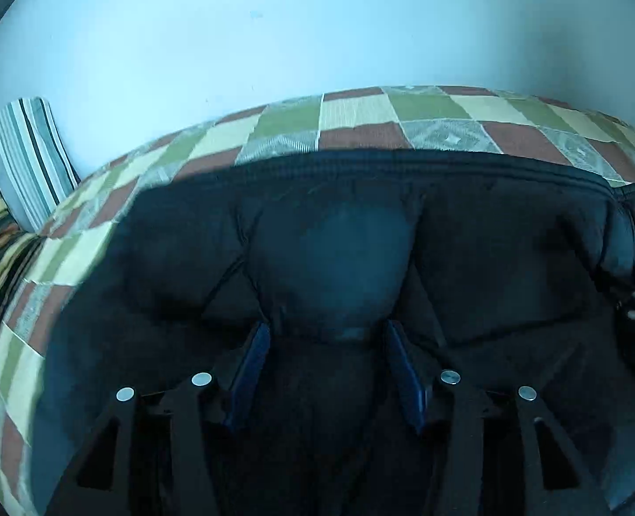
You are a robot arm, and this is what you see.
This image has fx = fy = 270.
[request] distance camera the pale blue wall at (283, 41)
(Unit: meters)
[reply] approximately 0.361 m
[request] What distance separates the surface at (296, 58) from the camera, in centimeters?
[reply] approximately 38.3 cm
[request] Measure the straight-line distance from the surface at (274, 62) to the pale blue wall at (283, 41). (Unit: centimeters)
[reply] approximately 4.5 cm
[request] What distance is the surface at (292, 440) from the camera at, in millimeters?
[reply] approximately 76 mm
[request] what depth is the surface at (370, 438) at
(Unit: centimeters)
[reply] approximately 7.3 cm
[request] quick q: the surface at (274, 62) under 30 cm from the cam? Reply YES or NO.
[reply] NO
